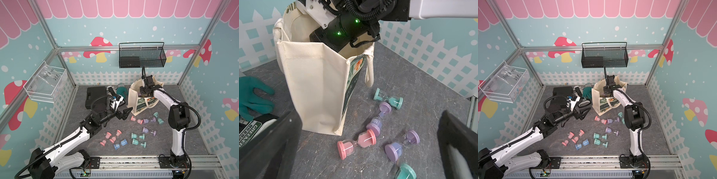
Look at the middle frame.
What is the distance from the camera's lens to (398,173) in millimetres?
357

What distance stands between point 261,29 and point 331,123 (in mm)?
399

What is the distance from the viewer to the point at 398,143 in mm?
402

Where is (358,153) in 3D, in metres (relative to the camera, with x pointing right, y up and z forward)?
(0.001, -0.166, 0.376)

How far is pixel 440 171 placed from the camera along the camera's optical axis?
388 millimetres

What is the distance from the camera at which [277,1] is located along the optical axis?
1.490ft

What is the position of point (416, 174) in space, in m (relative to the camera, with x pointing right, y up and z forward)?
(0.160, -0.220, 0.369)

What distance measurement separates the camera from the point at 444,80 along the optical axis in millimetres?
639

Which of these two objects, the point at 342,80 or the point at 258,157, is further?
the point at 342,80

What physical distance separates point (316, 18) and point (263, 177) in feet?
0.80

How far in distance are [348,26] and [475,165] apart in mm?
220

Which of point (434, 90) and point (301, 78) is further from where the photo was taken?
point (434, 90)

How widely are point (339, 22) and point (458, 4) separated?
17.5 cm

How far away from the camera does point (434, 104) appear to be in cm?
54.4

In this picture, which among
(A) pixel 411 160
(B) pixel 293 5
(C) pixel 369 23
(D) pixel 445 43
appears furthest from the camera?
(D) pixel 445 43

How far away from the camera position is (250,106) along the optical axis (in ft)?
1.18

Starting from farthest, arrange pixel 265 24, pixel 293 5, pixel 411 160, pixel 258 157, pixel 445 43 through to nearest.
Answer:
1. pixel 445 43
2. pixel 265 24
3. pixel 411 160
4. pixel 293 5
5. pixel 258 157

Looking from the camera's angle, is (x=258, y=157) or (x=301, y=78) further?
(x=301, y=78)

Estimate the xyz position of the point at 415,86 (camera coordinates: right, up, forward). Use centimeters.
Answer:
(26.0, 1.6, 59.5)

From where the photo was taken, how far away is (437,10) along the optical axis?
17.8cm

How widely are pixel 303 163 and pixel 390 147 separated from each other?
228 millimetres

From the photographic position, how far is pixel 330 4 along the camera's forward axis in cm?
24.0

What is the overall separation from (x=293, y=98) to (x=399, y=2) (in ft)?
0.83
